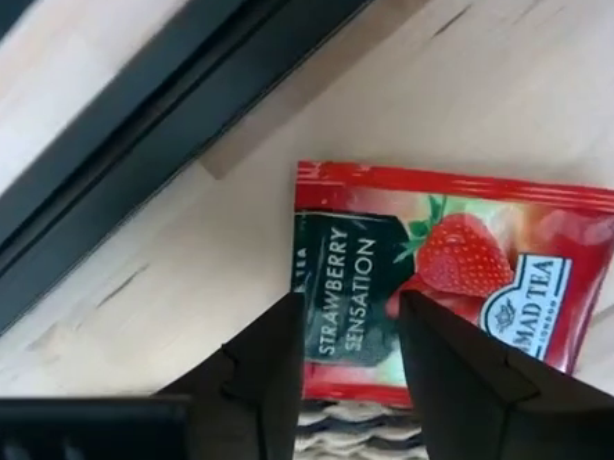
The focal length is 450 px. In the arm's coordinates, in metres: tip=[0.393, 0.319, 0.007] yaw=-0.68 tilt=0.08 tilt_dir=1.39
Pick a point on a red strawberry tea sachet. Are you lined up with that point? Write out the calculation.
Red strawberry tea sachet: at (476, 259)
Going straight down, the gripper lands at: (354, 313)
Offset right in the image ~ 0.026 m
Offset up in the image ~ 0.015 m
Image right, in the arm's axes = (cos(yaw), sin(yaw)) = (cos(-0.68), sin(-0.68)) = (0.778, -0.629)
Image up, in the arm's axes = (-sin(yaw), cos(yaw)) = (0.629, 0.778)
Move = offset right * image right + offset up * image up = 0.026 * (0.778, -0.629) + 0.015 * (0.629, 0.778) = (0.030, -0.005) m
Goal = tip + move = (0.393, 0.319) + (0.030, -0.005) = (0.423, 0.314) m
Distance to move = sqrt(0.030**2 + (-0.005)**2) = 0.030 m
Lined up (within 0.02 m)? 0.030 >= 0.02, so no
